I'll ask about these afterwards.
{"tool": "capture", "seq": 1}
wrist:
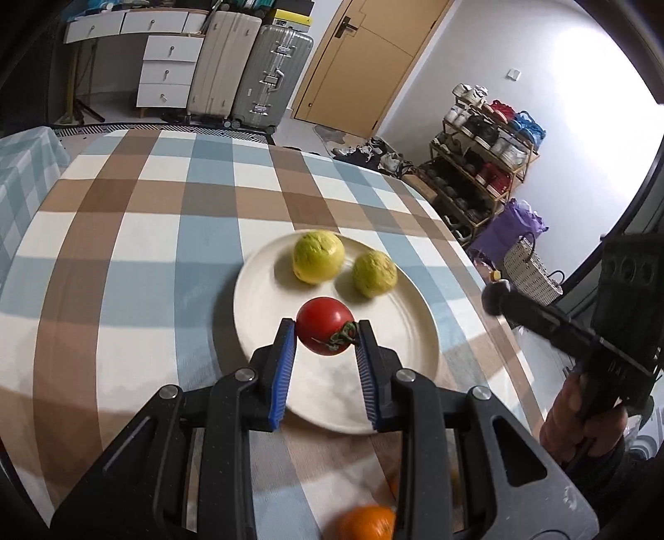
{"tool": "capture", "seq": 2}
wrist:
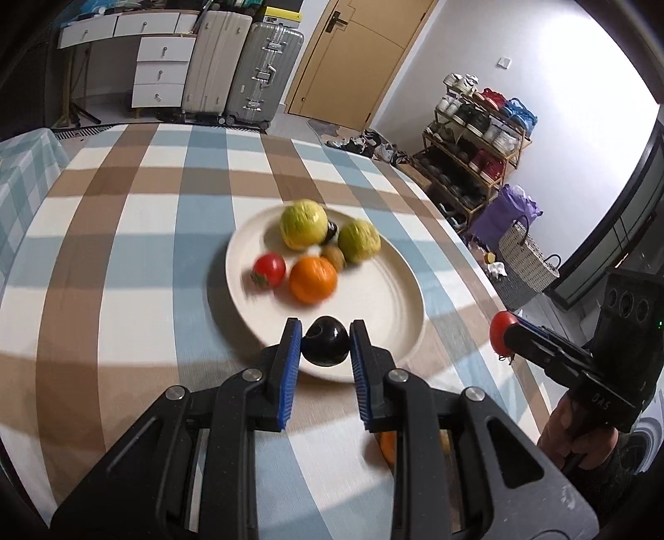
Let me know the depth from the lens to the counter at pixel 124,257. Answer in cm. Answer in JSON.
{"value_cm": 17.1}

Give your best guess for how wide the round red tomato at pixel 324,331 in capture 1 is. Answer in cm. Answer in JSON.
{"value_cm": 3.1}

